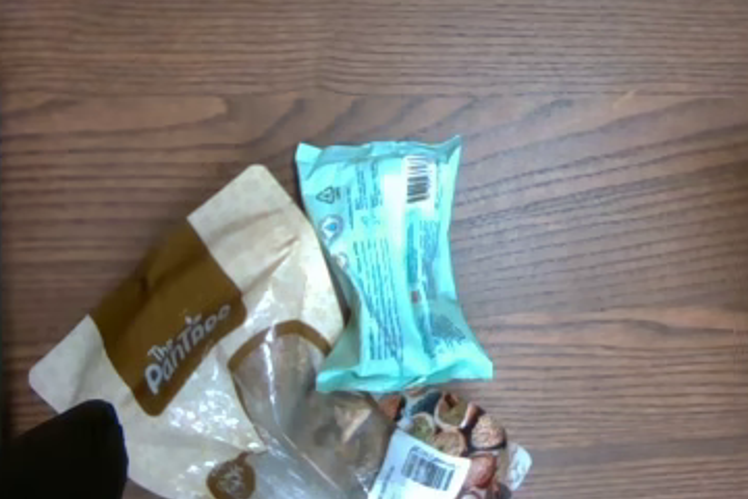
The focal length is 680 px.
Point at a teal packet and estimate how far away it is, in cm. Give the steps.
Location: (377, 188)
Edges: (381, 142), (406, 386)
Size in pixels = sqrt((406 - 381)**2 + (386 - 142)**2) = 245 px
Actual size ~ 12.2 cm
Distance = focal length * actual size / size in pixels = 680 * 12.2 / 245 = 33.9 cm
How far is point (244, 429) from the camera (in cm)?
31.1
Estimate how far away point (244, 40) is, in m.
0.35
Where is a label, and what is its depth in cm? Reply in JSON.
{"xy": [418, 483], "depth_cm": 30.5}
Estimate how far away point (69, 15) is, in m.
0.34
